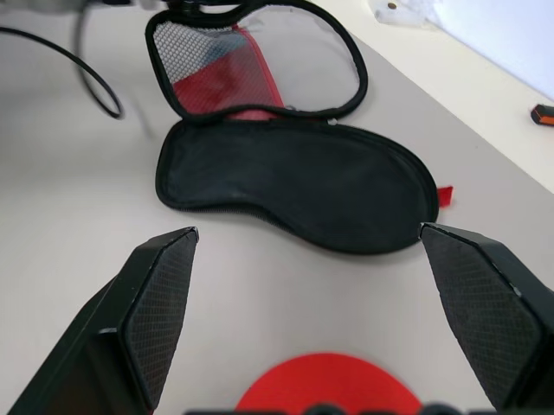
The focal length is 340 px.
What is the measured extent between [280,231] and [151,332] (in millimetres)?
207

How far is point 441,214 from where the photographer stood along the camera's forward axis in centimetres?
30.1

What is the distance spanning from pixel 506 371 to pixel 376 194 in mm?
242

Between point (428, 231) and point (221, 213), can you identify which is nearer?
point (428, 231)

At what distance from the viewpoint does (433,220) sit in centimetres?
29.1

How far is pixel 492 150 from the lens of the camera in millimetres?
370

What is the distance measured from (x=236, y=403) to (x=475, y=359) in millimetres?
154

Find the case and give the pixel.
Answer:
(293,176)

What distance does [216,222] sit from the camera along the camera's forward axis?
0.903 ft

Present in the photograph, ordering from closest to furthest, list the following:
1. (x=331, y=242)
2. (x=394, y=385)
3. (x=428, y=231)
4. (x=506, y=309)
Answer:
1. (x=506, y=309)
2. (x=428, y=231)
3. (x=394, y=385)
4. (x=331, y=242)

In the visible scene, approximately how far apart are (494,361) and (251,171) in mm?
249

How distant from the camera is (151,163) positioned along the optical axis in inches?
12.07

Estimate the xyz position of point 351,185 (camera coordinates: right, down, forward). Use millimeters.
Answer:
(70, -20, 305)

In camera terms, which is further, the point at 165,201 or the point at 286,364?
the point at 165,201

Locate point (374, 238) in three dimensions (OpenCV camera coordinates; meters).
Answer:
(0.081, 0.025, 0.271)

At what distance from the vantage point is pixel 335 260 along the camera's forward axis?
26.2 cm

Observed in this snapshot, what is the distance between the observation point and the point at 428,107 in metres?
0.41

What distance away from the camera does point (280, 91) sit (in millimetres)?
387
